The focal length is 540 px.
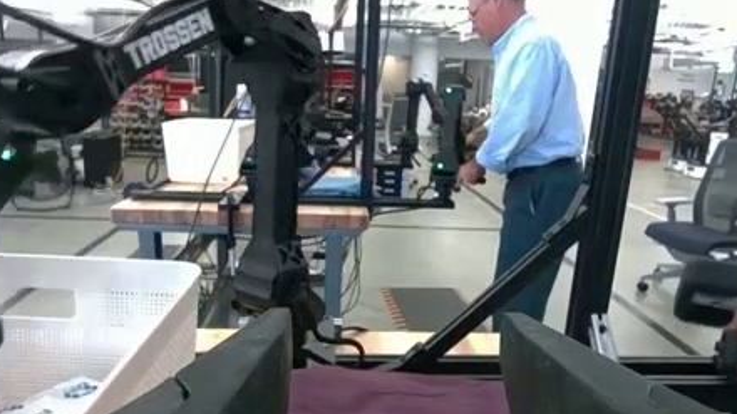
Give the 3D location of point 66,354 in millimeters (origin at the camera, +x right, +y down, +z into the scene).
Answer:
(-248, 121, 429)

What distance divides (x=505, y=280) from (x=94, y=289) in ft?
1.449

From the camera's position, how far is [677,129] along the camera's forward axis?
17.110 ft

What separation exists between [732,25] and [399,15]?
3062 mm

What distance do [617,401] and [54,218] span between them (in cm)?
514.0

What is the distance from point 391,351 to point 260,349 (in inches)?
27.04

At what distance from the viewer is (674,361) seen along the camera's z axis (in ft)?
2.447

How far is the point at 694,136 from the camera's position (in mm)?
5159

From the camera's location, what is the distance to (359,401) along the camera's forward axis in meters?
0.535

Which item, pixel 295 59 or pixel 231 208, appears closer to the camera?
pixel 295 59

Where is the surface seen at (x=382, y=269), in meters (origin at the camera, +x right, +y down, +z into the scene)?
(0.094, 0.426, 3.695)

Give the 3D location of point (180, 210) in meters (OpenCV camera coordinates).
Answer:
(-0.568, 0.011, 1.620)

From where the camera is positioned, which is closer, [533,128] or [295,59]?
[295,59]

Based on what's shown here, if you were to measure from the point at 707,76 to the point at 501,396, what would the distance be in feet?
18.693

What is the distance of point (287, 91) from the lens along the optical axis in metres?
0.568

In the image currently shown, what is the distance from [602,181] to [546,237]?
0.087 meters

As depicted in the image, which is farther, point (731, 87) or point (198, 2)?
point (731, 87)

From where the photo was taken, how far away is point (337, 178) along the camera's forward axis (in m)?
1.991

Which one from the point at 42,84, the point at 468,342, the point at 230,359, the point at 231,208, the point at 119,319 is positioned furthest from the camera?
the point at 231,208

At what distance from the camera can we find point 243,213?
1.680 meters

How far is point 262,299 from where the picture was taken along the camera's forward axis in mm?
591

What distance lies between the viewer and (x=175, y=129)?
2021 millimetres

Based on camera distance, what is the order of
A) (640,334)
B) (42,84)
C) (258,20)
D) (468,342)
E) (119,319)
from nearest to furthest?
(42,84) → (119,319) → (258,20) → (468,342) → (640,334)
